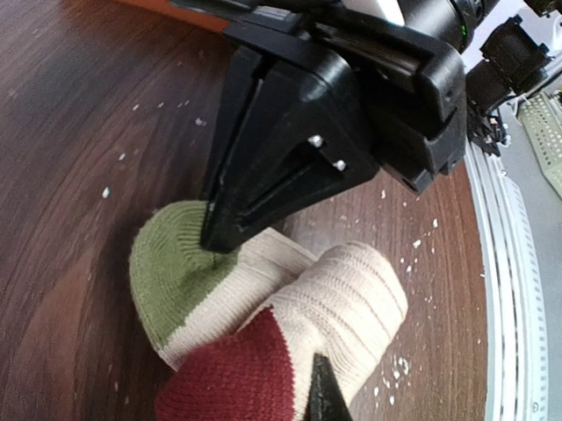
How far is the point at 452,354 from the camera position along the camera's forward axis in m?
0.164

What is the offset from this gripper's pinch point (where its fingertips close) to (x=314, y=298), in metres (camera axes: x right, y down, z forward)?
(0.008, -0.026, 0.002)

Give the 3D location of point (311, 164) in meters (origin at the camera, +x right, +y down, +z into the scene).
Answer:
(0.009, -0.022, 0.118)

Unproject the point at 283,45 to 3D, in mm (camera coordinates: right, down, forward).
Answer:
(-2, -55, 82)

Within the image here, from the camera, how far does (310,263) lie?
0.129m

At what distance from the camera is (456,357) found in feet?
0.537

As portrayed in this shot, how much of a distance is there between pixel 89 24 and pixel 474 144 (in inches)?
16.30

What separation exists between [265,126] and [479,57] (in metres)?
0.565

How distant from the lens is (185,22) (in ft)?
0.621

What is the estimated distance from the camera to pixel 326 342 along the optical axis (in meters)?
0.088

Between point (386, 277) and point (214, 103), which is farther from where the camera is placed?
point (214, 103)

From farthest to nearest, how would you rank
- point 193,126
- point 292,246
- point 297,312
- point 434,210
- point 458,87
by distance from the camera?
point 434,210, point 193,126, point 292,246, point 297,312, point 458,87

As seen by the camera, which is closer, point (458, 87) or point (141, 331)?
point (458, 87)

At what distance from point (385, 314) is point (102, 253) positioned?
118 mm

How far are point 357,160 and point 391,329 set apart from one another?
0.065 metres

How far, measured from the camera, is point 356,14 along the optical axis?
7.6cm

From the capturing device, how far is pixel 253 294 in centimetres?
10.7

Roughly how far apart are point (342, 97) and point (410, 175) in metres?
0.042

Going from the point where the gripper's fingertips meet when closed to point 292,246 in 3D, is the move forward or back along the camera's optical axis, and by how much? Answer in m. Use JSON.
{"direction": "forward", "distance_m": 0.037}

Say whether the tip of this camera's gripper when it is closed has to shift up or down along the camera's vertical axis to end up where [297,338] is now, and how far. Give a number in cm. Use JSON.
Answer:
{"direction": "up", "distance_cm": 1.7}

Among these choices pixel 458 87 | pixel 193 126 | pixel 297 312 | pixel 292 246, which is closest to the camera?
pixel 458 87

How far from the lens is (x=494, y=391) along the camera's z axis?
0.545ft

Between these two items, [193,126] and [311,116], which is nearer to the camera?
[311,116]

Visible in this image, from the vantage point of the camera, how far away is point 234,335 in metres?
0.084

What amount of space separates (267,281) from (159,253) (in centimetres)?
4.3

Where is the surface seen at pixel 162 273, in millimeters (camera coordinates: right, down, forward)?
(-47, 20, 101)

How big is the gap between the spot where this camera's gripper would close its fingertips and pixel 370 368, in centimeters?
2.9
